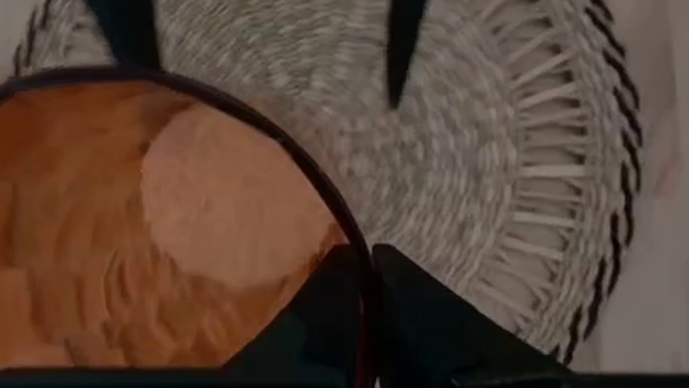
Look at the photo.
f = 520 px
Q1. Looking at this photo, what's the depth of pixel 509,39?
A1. About 30.2 cm.

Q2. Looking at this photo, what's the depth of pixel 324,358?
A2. About 6.2 cm.

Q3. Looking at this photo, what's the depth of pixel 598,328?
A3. About 28.7 cm.

